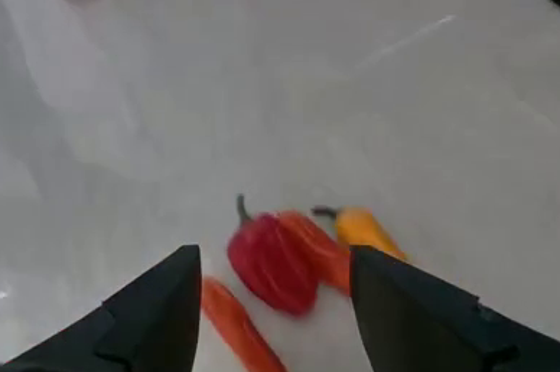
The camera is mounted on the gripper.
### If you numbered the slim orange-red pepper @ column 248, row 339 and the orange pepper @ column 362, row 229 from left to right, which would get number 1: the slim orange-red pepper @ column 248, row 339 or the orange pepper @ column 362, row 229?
the slim orange-red pepper

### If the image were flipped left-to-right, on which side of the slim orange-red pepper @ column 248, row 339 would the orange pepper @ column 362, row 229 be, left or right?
left

